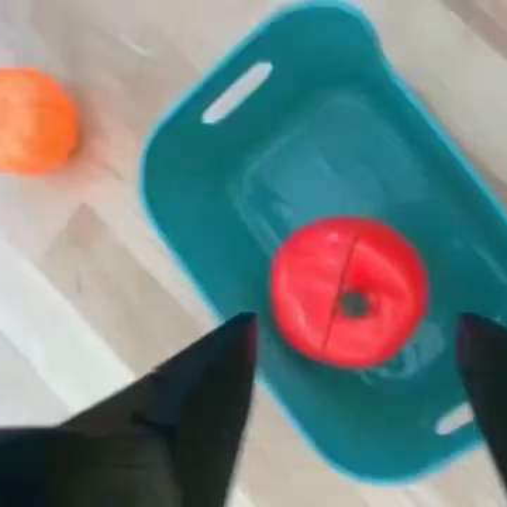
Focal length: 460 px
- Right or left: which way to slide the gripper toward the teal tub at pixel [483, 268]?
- Right.
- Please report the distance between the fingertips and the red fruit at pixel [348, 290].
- 4.4 cm.
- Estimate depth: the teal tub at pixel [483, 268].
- 19.3 cm.
